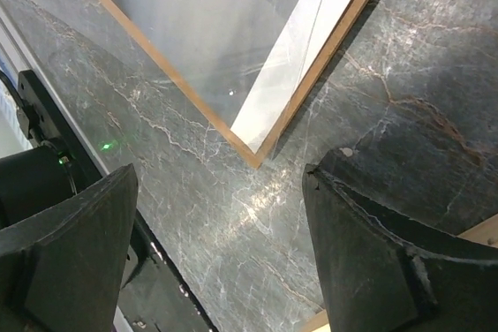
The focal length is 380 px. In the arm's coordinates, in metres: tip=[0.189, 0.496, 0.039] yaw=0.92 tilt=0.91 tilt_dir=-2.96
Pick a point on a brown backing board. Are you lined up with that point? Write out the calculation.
Brown backing board: pixel (254, 157)
Where the gripper would land if it went straight down: (263, 153)
Gap right in the picture ~ -0.006 m
Gap up in the picture ~ -0.004 m
Picture right, in the arm's axes = (cos(yaw), sin(yaw)) = (cos(0.92), sin(0.92)) = (0.606, 0.796)
Picture up, in the arm's axes = (-sin(yaw), cos(yaw)) = (-0.796, 0.606)
Move = gap right * picture right + gap up * picture up = -0.006 * (0.606, 0.796) + (-0.004) * (-0.796, 0.606) = (0.000, -0.007) m
Target = tip + move = (0.189, 0.496) + (0.000, -0.007) = (0.189, 0.489) m
Length of the move = sqrt(0.000**2 + (-0.007)**2) = 0.007 m
Lined up (within 0.02 m)? 0.007 < 0.02, so yes
